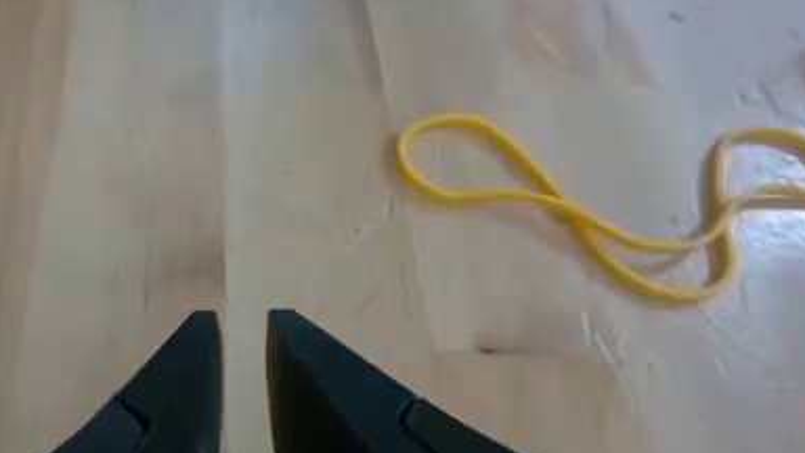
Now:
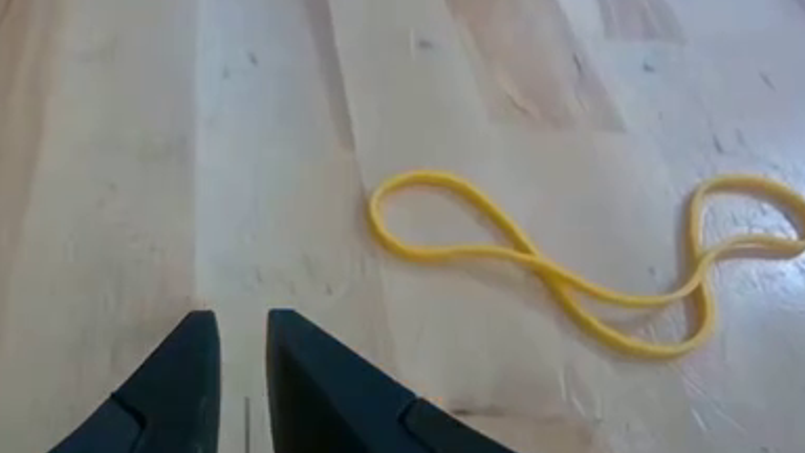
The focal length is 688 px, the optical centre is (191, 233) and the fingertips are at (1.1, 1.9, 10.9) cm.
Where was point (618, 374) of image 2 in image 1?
[641, 317]
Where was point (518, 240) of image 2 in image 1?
[545, 183]
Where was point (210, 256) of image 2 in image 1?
[240, 197]
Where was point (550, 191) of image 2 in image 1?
[576, 138]
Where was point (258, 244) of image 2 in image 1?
[288, 185]
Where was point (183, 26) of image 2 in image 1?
out of view
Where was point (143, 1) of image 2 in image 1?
out of view
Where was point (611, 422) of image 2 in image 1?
[633, 365]
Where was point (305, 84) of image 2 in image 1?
[332, 26]
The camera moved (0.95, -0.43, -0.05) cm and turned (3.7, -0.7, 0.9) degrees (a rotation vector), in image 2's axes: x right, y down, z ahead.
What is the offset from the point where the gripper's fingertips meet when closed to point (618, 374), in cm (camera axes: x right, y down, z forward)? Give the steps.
Same point in image 1: (641, 317)
Lens distortion: small
Without the rotation = (641, 317) rotated by (-3.7, 0.7, -0.9) degrees = (659, 356)
Parallax in x = 659 - 618 = 41 px
Pixels from centre = 659 - 191 = 468 px
Depth = (focal length · move right - pixels from centre · move ahead) / parallax = (688 · 0.95 - 468 · (-0.05)) / 41 = (653.6 - (-23.4)) / 41 = 677 / 41 = 16.5 cm
Right of the camera ≈ 10.4 cm
Down from the camera ≈ 3.4 cm
Offset = (right, down, depth) - fingertips = (10.4, 3.4, 16.5) - (1.1, 1.9, 10.9) = (9.3, 1.5, 5.6) cm
Between the fingers? no
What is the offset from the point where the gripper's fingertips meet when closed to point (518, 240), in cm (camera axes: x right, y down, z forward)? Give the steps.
Same point in image 1: (545, 183)
Lens distortion: small
Without the rotation = (545, 183) rotated by (-3.7, 0.7, -0.9) degrees = (554, 222)
Parallax in x = 554 - 518 = 36 px
Pixels from centre = 554 - 191 = 363 px
Depth = (focal length · move right - pixels from centre · move ahead) / parallax = (688 · 0.95 - 363 · (-0.05)) / 36 = (653.6 - (-18.15)) / 36 = 671.75 / 36 = 18.7 cm
Right of the camera = (x - centre x) · depth / focal length = (518 - 191) · 18.7 / 688 = 8.9 cm
Down from the camera = (y - centre y) · depth / focal length = (240 - 233) · 18.7 / 688 = 0.2 cm
Offset = (right, down, depth) - fingertips = (8.9, 0.2, 18.7) - (1.1, 1.9, 10.9) = (7.8, -1.7, 7.8) cm
Between the fingers? no
